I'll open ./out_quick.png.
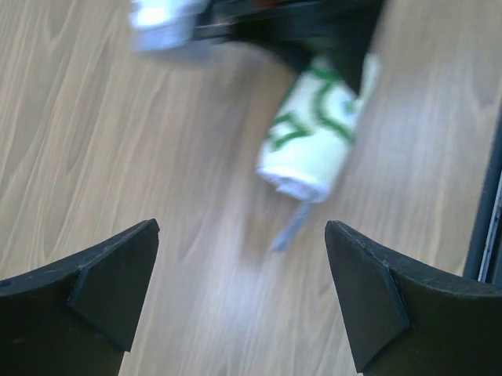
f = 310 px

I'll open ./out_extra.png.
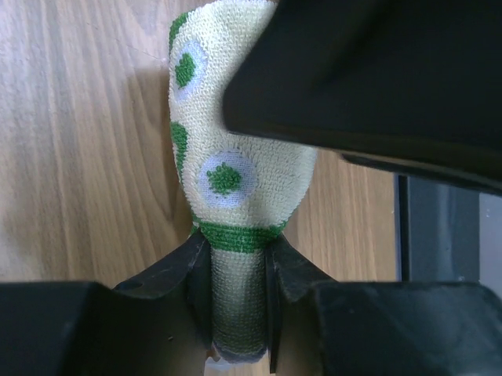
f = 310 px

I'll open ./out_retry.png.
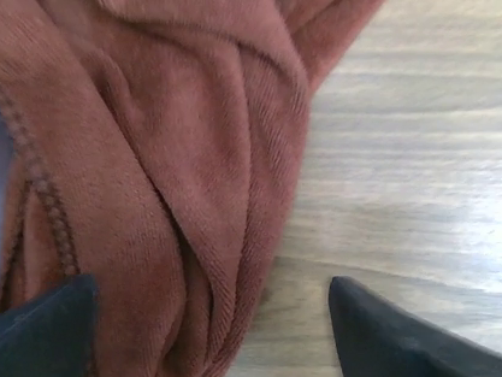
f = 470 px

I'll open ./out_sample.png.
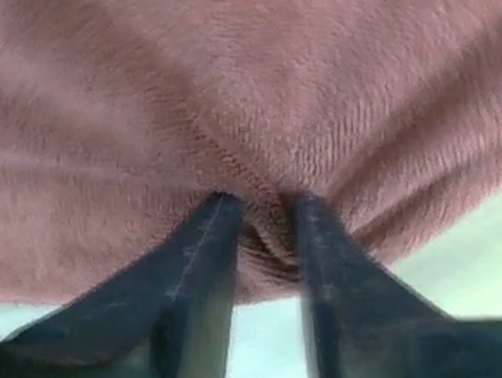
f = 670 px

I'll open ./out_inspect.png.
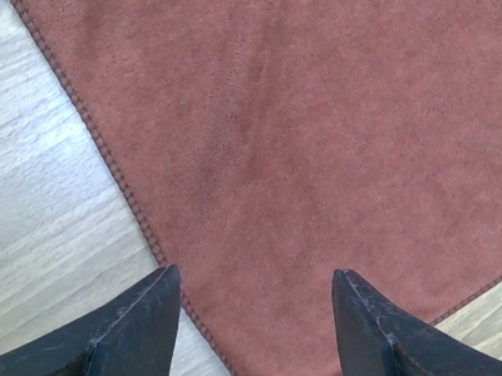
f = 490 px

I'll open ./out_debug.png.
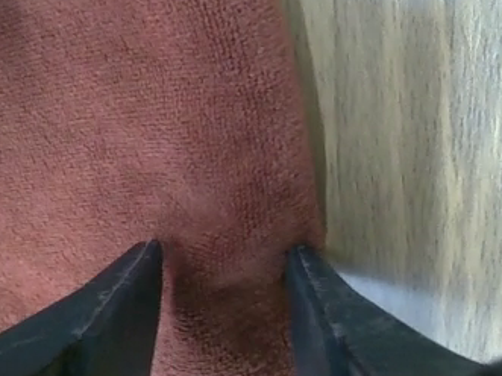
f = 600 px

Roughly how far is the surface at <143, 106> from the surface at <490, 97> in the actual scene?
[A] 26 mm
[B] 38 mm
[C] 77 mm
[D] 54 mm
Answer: C
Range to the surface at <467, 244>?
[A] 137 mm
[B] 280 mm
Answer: A
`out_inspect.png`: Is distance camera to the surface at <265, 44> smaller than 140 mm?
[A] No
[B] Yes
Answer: A
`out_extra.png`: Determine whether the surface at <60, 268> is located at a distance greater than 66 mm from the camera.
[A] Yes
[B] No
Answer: A
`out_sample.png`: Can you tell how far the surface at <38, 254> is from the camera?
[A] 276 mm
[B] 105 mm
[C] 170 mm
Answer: C
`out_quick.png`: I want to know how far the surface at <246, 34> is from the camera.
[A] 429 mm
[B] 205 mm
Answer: B
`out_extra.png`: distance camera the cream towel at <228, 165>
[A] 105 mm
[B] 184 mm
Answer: A
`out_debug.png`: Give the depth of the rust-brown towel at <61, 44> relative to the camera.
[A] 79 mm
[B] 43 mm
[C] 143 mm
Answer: C
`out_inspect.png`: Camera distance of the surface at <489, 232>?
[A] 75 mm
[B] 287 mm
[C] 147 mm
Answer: B
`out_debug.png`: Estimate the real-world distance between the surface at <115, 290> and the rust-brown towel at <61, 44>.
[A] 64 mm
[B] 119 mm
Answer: A
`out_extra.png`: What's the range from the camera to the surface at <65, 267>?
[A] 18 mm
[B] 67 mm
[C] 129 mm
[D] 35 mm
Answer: C
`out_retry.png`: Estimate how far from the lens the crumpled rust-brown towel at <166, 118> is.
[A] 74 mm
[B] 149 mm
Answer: B
